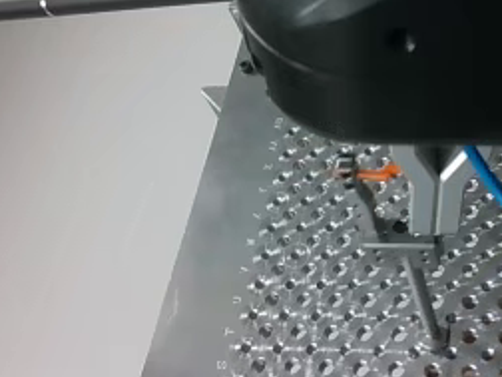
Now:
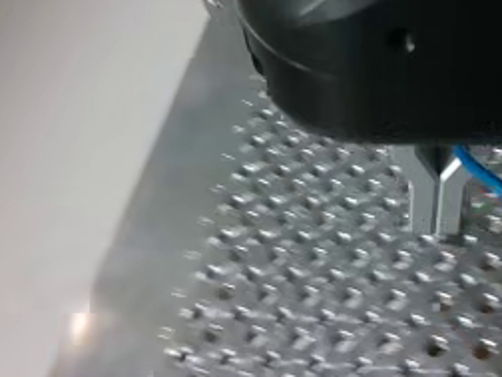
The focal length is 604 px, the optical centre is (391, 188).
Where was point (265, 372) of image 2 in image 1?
out of view
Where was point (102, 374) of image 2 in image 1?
out of view
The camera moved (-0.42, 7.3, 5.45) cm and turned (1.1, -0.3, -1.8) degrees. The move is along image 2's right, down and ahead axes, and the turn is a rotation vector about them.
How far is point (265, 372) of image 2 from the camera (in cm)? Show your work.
In image 1: out of view, so can't triangulate
Depth ≈ 25.8 cm
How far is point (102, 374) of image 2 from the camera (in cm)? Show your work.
In image 1: out of view, so can't triangulate
Depth ≈ 26.9 cm
